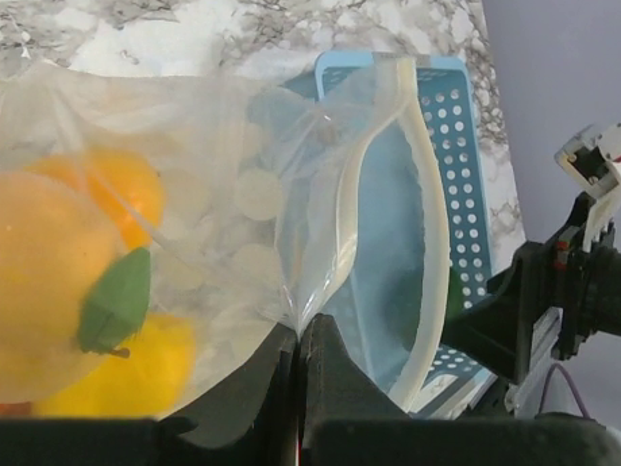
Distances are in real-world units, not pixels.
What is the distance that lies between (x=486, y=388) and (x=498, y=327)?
0.35m

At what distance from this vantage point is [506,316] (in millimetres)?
356

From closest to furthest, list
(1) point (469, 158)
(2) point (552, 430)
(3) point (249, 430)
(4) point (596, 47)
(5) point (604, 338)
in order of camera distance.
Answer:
(2) point (552, 430) < (3) point (249, 430) < (1) point (469, 158) < (4) point (596, 47) < (5) point (604, 338)

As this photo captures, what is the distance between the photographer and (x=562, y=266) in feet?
1.10

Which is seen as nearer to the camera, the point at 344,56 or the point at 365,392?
the point at 365,392

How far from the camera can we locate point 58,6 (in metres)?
0.31

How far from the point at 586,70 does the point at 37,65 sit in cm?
64.7

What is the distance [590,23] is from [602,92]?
0.284 ft

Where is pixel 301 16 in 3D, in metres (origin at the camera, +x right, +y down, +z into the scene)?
(-0.007, -0.182, 0.456)

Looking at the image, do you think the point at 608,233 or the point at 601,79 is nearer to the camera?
the point at 608,233

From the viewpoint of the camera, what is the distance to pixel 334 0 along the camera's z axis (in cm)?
48.7

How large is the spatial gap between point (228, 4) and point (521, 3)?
1.558ft

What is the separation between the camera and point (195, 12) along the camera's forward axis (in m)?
0.38

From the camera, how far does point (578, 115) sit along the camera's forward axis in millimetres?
701

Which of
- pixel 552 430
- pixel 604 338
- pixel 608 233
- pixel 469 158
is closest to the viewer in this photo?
pixel 552 430

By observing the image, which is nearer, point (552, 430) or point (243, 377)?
point (552, 430)

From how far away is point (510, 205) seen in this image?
74.2 cm

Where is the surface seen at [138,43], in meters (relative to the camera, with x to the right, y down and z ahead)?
(-0.110, -0.121, 0.349)

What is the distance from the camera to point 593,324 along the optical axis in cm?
34.7

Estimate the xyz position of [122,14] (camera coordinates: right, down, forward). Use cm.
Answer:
(-11.8, -13.7, 34.2)

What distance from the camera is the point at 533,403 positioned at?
2.507 feet

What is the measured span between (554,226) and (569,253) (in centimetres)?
47.7

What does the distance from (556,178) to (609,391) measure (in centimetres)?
36.4
